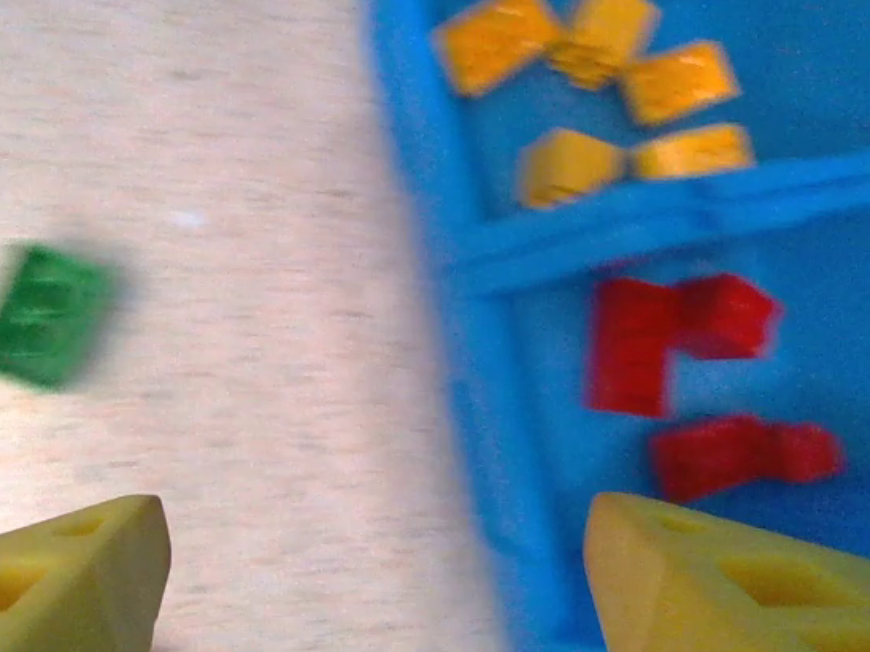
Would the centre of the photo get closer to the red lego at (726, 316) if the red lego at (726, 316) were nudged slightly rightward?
no
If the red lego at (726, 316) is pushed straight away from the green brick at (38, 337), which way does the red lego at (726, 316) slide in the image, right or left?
right
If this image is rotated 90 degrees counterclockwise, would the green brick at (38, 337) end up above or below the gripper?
below
